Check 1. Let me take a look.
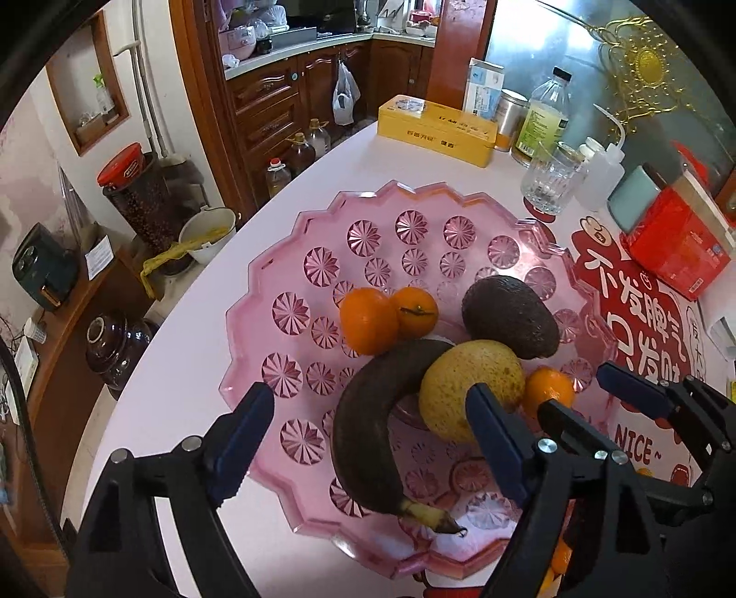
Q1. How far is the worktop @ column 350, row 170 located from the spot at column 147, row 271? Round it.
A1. around 0.93m

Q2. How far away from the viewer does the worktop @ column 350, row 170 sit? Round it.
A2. around 0.33m

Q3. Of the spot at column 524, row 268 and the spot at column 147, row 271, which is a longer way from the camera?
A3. the spot at column 147, row 271

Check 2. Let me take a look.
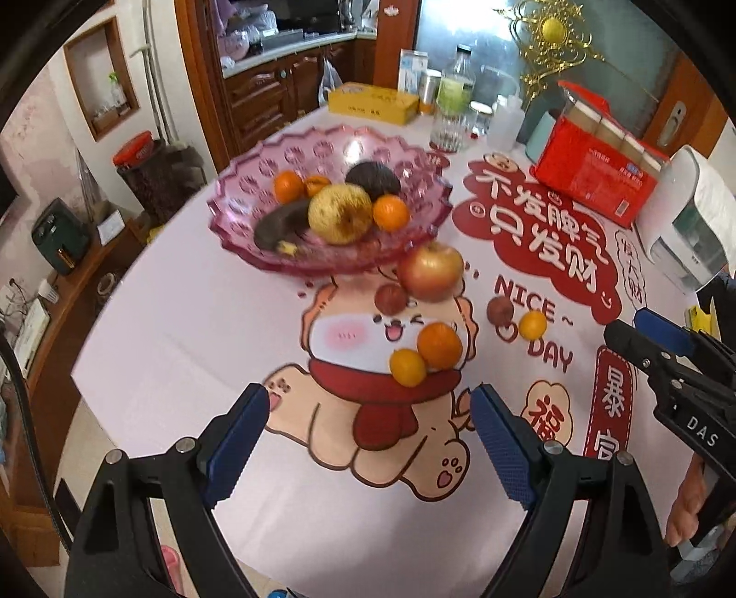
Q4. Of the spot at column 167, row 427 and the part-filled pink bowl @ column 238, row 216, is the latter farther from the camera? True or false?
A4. true

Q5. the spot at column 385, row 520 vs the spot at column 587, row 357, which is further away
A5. the spot at column 587, row 357

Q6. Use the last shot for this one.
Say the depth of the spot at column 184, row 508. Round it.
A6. around 0.05m

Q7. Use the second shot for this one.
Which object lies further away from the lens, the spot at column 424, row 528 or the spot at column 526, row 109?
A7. the spot at column 526, row 109

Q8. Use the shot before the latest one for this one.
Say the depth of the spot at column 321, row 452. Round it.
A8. around 0.15m

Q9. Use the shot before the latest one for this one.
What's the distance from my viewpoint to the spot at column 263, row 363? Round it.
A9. around 0.16m

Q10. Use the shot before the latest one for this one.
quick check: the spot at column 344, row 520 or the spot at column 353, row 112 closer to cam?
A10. the spot at column 344, row 520

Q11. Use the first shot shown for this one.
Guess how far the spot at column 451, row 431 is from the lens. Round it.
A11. around 0.15m

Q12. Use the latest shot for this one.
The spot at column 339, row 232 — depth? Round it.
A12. around 0.29m

